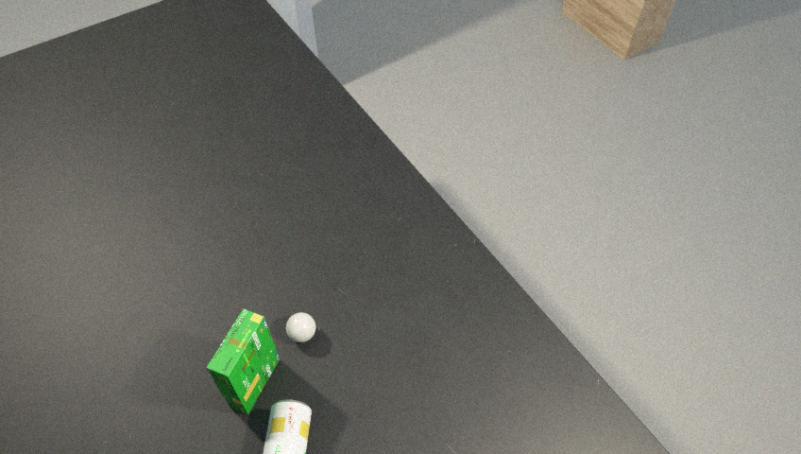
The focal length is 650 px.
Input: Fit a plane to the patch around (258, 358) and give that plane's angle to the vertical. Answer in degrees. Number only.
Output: 0
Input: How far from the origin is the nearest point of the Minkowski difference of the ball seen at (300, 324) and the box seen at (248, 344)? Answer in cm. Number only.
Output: 2.8
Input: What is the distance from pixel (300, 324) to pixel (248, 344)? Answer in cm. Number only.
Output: 11.8
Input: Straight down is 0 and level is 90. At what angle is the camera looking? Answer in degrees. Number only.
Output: 36
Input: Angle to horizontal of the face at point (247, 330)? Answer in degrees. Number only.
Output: 1
